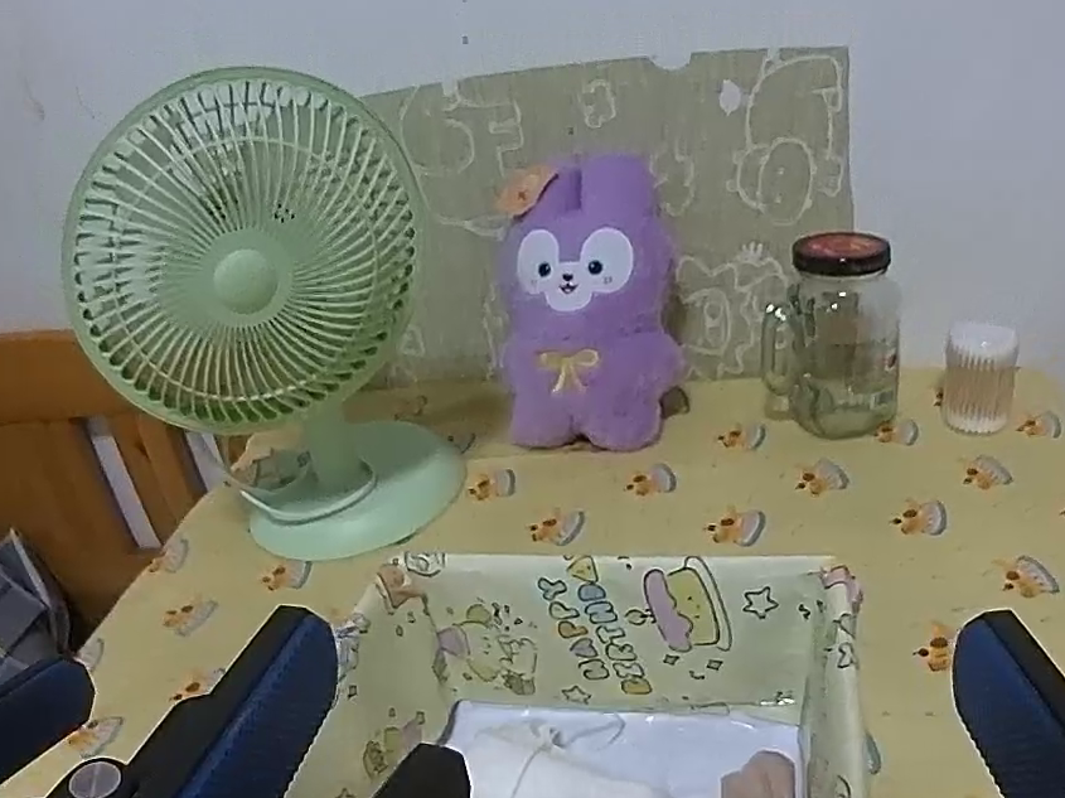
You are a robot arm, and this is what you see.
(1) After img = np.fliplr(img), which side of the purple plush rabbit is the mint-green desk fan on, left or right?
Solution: right
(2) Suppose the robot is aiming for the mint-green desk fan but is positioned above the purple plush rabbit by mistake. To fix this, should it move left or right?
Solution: left
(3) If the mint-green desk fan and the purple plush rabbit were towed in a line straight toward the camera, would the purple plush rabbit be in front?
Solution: no
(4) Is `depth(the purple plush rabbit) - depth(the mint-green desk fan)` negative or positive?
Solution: positive
